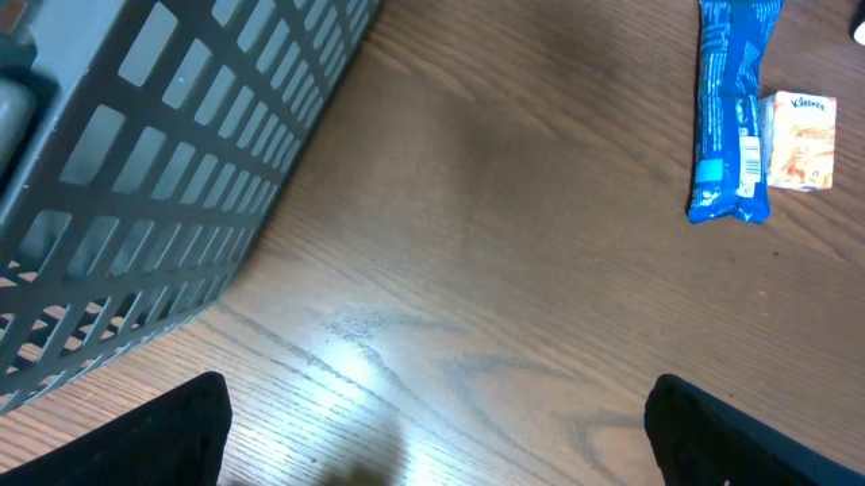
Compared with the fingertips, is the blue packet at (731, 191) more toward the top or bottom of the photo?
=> The blue packet at (731, 191) is closer to the top edge than the fingertips.
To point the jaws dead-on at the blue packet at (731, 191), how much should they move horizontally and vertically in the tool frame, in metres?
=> It's 0.235 metres right and 0.042 metres down.
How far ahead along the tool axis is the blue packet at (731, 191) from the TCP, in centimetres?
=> 25.8 centimetres.
